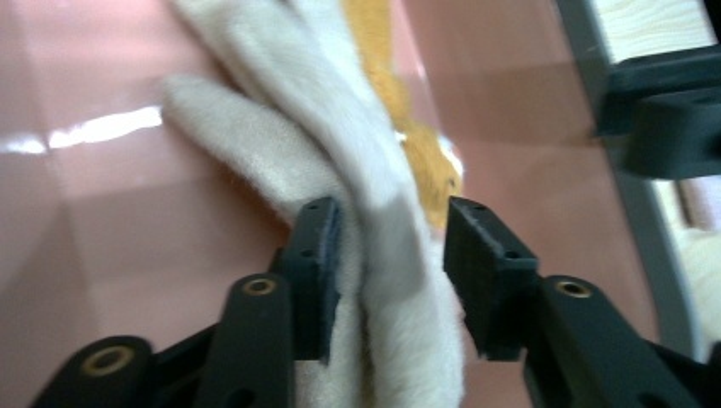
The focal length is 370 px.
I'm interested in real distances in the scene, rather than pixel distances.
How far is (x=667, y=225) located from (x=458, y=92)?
108 mm

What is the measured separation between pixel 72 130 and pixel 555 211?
7.65 inches

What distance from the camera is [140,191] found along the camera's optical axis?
5.35 inches

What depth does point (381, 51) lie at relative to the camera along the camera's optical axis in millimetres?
168

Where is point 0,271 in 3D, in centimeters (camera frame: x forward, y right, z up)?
(11.4, -11.2, -2.1)

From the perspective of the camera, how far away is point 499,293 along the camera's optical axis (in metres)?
0.071

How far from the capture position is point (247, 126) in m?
0.099

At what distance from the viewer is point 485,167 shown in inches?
7.44

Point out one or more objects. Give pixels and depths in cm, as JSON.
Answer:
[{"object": "glove", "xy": [298, 135], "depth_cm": 10.2}]

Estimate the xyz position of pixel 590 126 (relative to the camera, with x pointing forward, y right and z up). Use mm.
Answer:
(148, 93, 31)

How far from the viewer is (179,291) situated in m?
0.137

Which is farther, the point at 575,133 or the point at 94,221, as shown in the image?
the point at 575,133

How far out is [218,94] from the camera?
106 mm

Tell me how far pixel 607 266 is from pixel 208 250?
0.163 meters

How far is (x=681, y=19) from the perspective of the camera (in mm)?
441

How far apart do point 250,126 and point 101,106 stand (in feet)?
0.248

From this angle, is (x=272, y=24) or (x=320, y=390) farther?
(x=272, y=24)

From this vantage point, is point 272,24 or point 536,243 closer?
point 272,24
